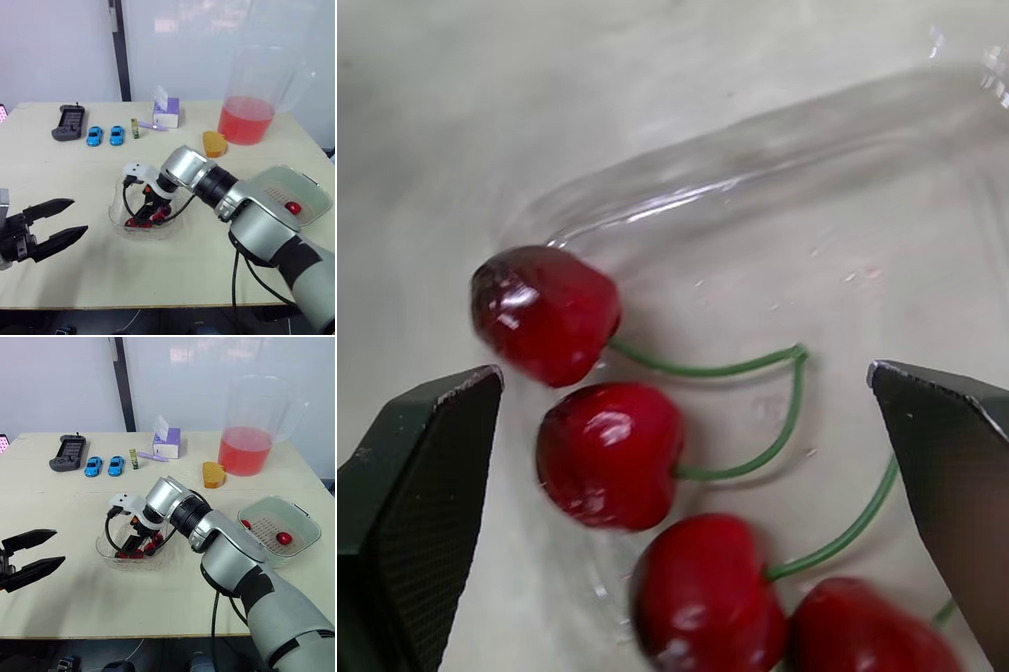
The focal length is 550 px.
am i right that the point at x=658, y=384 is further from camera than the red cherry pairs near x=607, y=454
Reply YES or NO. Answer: YES
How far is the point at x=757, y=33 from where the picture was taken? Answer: 12 cm
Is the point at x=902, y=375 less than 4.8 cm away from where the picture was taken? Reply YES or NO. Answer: NO
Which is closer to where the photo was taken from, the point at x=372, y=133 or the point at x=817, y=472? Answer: The point at x=817, y=472
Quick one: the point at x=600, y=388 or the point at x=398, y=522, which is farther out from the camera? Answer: The point at x=600, y=388
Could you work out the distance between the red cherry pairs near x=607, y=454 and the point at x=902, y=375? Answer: 5 cm
